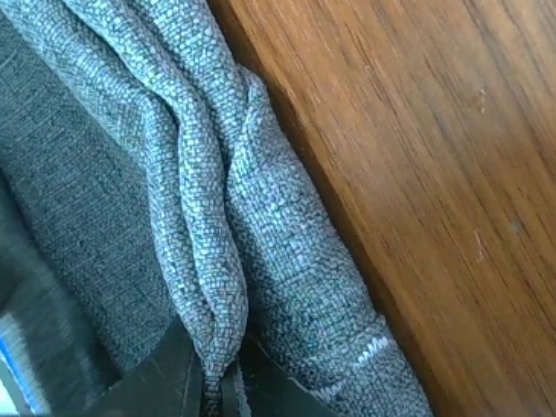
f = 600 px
Comparing the surface at [110, 230] and the surface at [389, 385], the smaller distance from the camera belongs to the surface at [389, 385].
The depth of the surface at [236, 5] is 4.4 in.
The nearer to the camera, of the surface at [102, 92] and the surface at [115, 166], is the surface at [102, 92].
Measured from the camera, the surface at [246, 404] is 3.3 in away.
